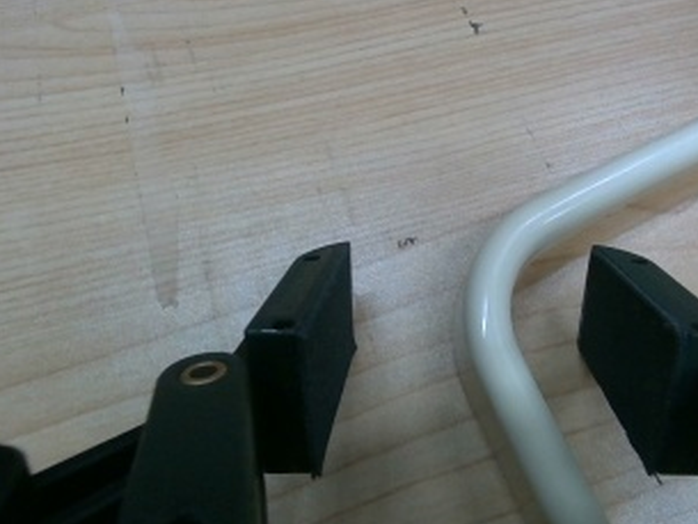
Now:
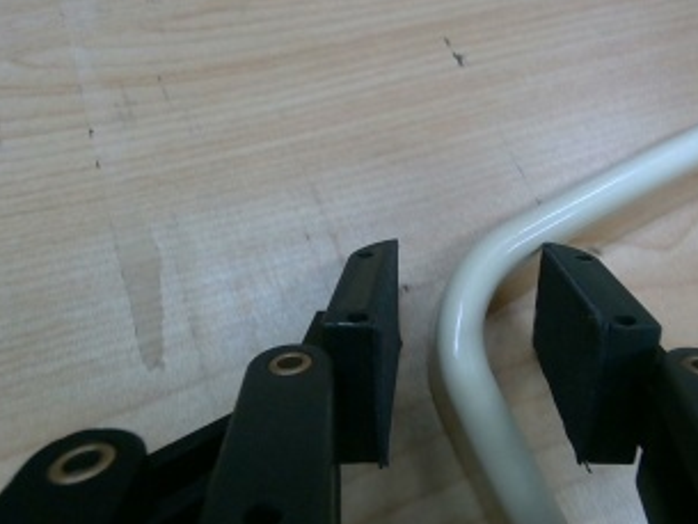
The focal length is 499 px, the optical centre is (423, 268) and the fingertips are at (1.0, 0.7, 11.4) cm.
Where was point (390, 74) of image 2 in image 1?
[407, 41]
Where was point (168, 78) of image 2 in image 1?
[196, 42]
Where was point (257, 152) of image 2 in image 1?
[276, 110]
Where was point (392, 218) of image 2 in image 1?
[402, 175]
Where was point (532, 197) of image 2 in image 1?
[541, 161]
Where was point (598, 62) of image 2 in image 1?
[614, 32]
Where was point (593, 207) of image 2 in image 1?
[615, 181]
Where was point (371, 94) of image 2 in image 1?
[388, 59]
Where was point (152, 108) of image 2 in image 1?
[179, 69]
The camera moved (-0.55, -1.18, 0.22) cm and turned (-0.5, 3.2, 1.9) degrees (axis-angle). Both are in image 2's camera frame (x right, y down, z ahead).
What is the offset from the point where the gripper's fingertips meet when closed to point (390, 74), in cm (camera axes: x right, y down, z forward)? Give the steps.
In image 1: (407, 41)
Lens distortion: small
Corrected for the turn = (407, 41) rotated by (0.5, -3.2, -1.9) degrees = (371, 36)
Disparity in y = 36 - 74 = -38 px
Pixels from centre = 36 - 268 = -232 px
Depth = (focal length · move down - pixels from centre · move ahead) / disparity = (499 · (-1.18) - (-232) · 0.22) / (-38) = (-588.82 - (-51.04)) / (-38) = -537.78 / (-38) = 14.2 cm
Right of the camera = (x - centre x) · depth / focal length = (390 - 423) · 14.2 / 499 = -0.9 cm
Down from the camera = (y - centre y) · depth / focal length = (74 - 268) · 14.2 / 499 = -5.5 cm
Offset = (right, down, depth) - fingertips = (-0.9, -5.5, 14.2) - (1.0, 0.7, 11.4) = (-1.9, -6.2, 2.8) cm
Would closing now pinch that exact spot? no
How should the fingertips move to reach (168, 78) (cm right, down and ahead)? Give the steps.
In image 1: (196, 42)
Lens distortion: small
Corrected for the turn = (196, 42) rotated by (0.5, -3.2, -1.9) degrees = (153, 39)
Disparity in y = 39 - 78 = -39 px
Pixels from centre = 39 - 268 = -229 px
Depth = (focal length · move down - pixels from centre · move ahead) / disparity = (499 · (-1.18) - (-229) · 0.22) / (-39) = (-588.82 - (-50.38)) / (-39) = -538.44 / (-39) = 13.8 cm
Right of the camera = (x - centre x) · depth / focal length = (168 - 423) · 13.8 / 499 = -7.1 cm
Down from the camera = (y - centre y) · depth / focal length = (78 - 268) · 13.8 / 499 = -5.3 cm
Offset = (right, down, depth) - fingertips = (-7.1, -5.3, 13.8) - (1.0, 0.7, 11.4) = (-8.1, -6.0, 2.4) cm
Would closing now pinch that exact spot? no
